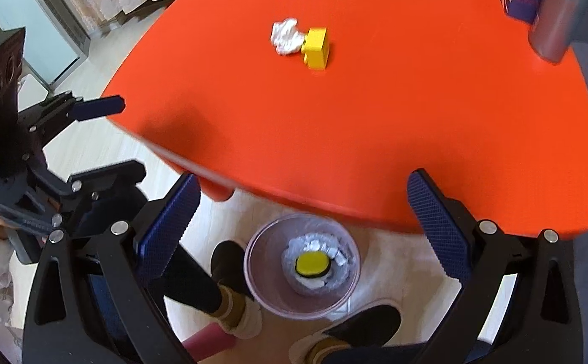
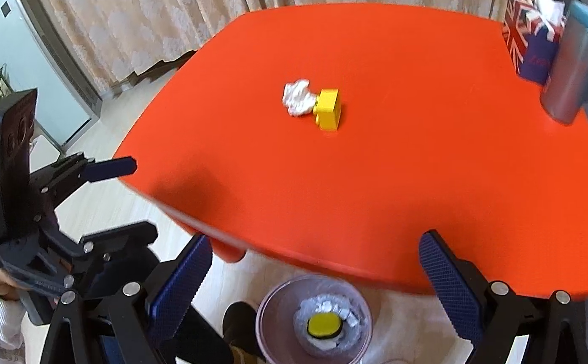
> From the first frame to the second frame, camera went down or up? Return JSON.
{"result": "up"}
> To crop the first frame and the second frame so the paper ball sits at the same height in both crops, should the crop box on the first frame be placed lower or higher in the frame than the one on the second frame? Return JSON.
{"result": "higher"}
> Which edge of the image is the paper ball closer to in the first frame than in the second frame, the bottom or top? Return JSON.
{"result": "top"}
